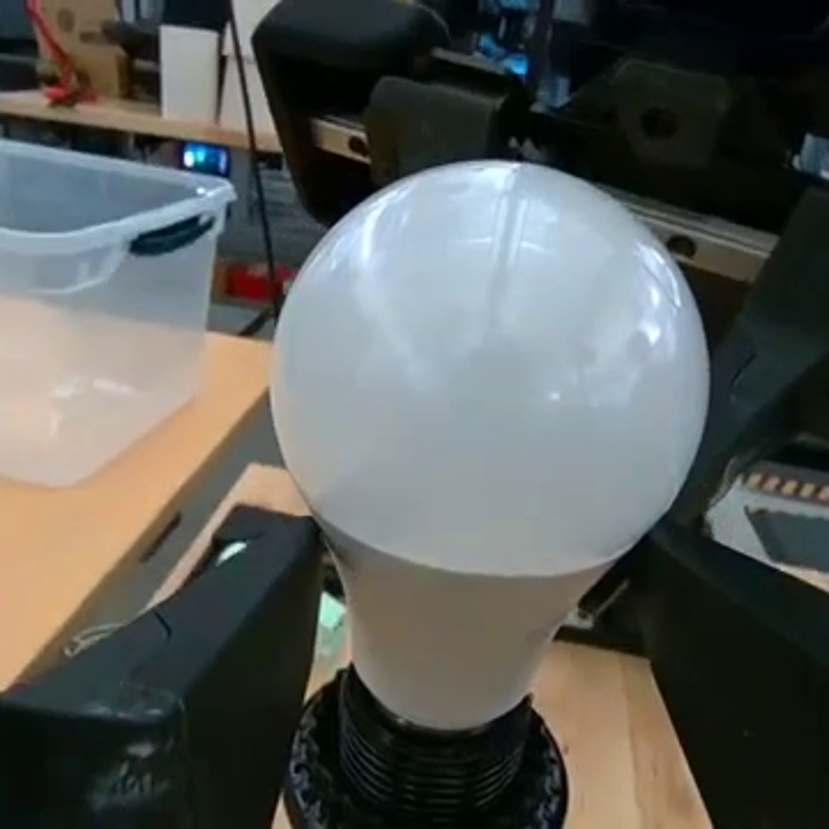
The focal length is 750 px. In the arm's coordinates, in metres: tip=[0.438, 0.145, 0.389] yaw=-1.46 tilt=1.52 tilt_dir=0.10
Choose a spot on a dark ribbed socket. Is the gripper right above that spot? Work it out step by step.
Dark ribbed socket: at (424, 772)
Where the gripper would land: (462, 710)
Error right in the image ≈ -0.006 m
Error up in the image ≈ -0.005 m
Image right, in the arm's axes = (cos(yaw), sin(yaw)) = (cos(-1.46), sin(-1.46)) = (0.111, -0.994)
Image up, in the arm's axes = (-sin(yaw), cos(yaw)) = (0.994, 0.111)
Move = error right × image right + error up × image up = -0.006 × (0.111, -0.994) + (-0.005) × (0.994, 0.111) = (-0.006, 0.005) m
New position = tip + move = (0.438, 0.145) + (-0.006, 0.005) = (0.432, 0.150) m
Length of the move = √((-0.006)² + 0.005²) = 0.008 m
Lined up (within 0.02 m)? 0.008 < 0.02, so yes
